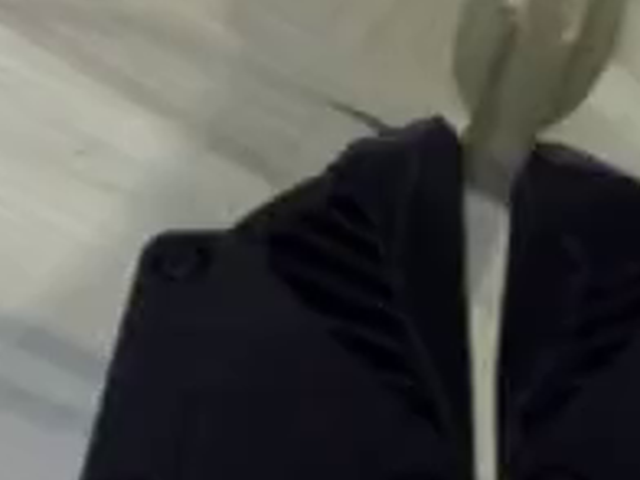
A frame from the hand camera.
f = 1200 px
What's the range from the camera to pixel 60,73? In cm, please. 31.6
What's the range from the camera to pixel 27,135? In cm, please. 32.6
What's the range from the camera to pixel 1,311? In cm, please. 36.2
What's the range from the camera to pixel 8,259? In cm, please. 35.1
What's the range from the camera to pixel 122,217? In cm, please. 34.8
